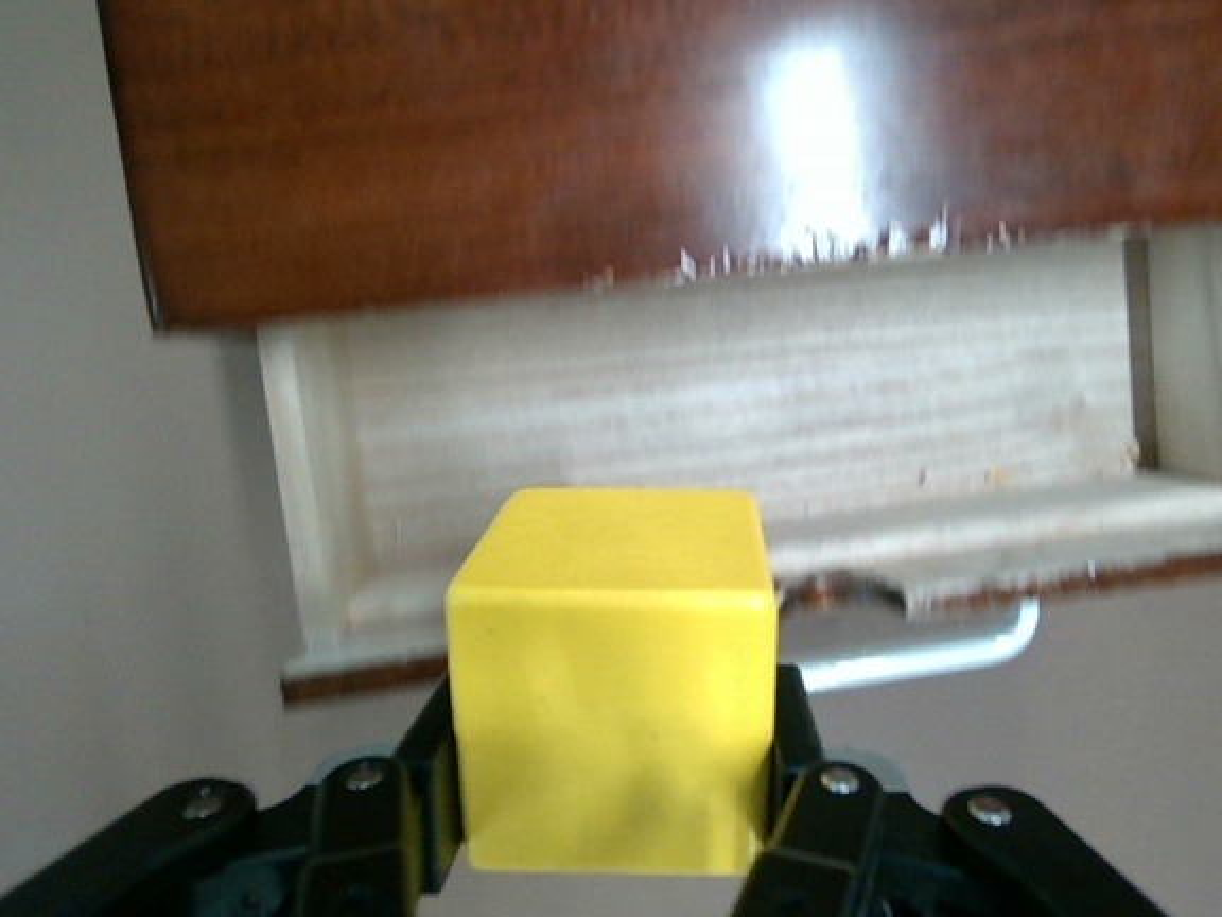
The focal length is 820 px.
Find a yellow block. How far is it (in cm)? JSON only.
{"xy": [616, 614], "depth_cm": 12.5}
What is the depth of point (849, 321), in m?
0.312
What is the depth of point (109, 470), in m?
0.367
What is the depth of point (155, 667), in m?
0.405
